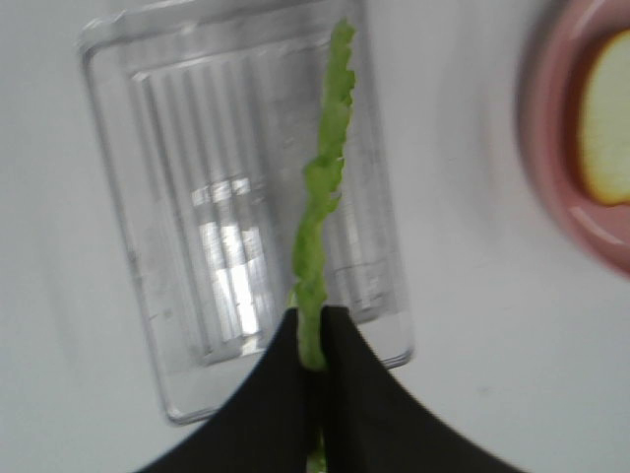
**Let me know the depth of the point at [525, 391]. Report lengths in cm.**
31.7 centimeters

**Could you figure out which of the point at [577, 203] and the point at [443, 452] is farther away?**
The point at [577, 203]

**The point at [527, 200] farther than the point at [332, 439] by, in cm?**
20.9 centimeters

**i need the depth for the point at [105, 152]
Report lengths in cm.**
28.2 centimeters

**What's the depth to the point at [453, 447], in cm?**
6.4 centimeters

